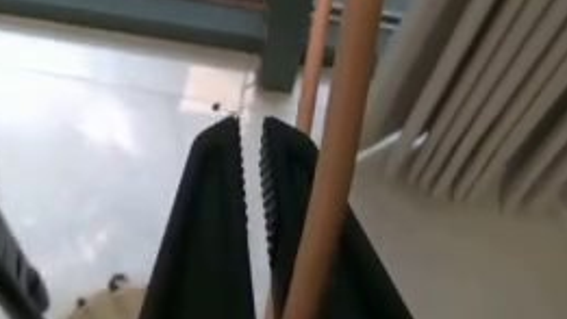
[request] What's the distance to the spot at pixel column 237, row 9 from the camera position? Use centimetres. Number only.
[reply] 129.6
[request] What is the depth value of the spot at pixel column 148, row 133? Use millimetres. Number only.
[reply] 1222
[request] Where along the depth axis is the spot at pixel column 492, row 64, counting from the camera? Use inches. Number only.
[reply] 38.3
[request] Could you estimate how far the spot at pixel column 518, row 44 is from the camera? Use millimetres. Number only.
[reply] 935
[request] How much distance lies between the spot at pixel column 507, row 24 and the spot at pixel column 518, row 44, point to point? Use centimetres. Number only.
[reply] 3.7
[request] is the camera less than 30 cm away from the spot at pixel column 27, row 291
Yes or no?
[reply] No
